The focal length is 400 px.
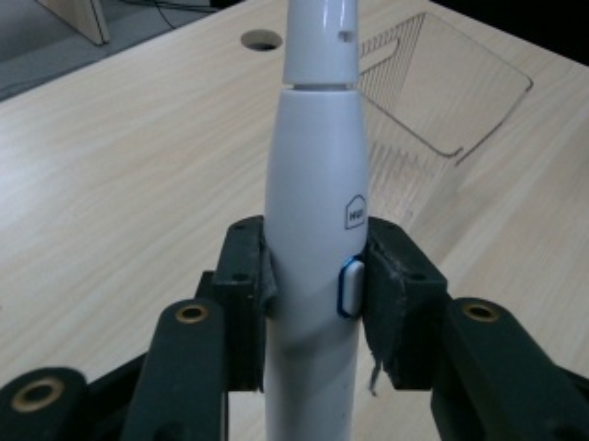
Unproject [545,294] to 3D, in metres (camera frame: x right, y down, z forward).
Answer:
(0.179, 0.053, 0.291)

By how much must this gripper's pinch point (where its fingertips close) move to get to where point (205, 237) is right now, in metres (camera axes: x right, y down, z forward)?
(-0.071, 0.005, 0.179)

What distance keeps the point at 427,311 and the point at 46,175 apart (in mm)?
336

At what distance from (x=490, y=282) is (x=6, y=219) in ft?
1.171

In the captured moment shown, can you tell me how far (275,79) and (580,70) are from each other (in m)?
0.367

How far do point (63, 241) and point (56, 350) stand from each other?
0.081 m

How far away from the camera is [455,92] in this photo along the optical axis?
29.9 centimetres

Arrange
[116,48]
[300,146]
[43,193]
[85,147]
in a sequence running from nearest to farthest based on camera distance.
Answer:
1. [300,146]
2. [43,193]
3. [85,147]
4. [116,48]

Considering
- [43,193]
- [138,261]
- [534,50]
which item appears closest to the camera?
[138,261]

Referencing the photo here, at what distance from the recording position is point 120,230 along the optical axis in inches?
11.38

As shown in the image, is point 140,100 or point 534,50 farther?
point 534,50

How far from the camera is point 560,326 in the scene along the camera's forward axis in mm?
276

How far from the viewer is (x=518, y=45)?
1.670 ft

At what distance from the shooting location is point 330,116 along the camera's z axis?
75 mm

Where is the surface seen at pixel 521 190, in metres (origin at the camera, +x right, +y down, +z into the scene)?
(0.198, -0.026, 0.354)

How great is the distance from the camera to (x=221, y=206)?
0.312 m

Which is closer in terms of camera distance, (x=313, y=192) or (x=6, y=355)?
(x=313, y=192)

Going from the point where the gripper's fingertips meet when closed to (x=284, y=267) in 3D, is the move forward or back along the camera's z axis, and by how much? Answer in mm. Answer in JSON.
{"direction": "back", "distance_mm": 32}

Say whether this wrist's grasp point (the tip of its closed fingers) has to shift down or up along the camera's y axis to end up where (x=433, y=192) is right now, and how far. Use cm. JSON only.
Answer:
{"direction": "up", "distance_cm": 2.5}

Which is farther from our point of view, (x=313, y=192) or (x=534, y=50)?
(x=534, y=50)

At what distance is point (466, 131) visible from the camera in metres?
0.308

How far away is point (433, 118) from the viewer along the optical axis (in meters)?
0.322

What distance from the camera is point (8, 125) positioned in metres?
0.344

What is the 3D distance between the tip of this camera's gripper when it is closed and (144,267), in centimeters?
19.5

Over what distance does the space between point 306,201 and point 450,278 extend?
0.245 metres

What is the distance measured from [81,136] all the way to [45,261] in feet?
0.423

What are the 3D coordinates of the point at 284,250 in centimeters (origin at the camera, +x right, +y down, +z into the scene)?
(-0.2, 0.6, 8.0)
